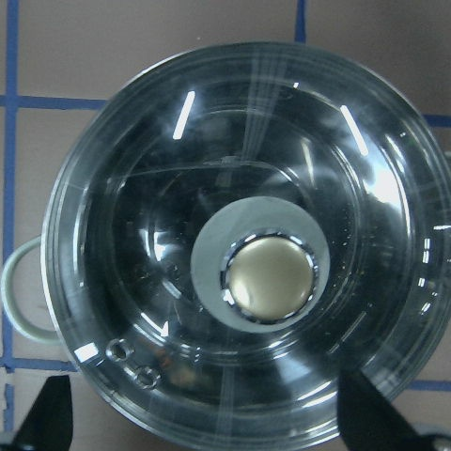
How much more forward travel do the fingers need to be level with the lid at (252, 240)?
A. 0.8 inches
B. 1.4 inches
B
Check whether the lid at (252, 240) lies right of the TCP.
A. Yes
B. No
A
